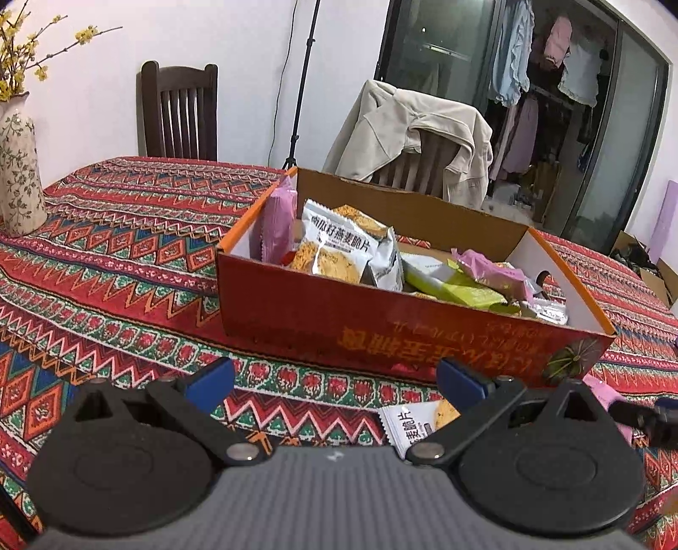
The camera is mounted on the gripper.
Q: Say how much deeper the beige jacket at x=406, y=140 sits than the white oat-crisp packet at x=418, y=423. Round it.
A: About 82 cm
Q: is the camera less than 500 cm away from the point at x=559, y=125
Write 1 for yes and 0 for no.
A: 1
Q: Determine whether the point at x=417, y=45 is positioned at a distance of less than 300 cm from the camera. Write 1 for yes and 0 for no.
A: 1
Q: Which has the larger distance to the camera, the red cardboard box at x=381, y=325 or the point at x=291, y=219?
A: The point at x=291, y=219
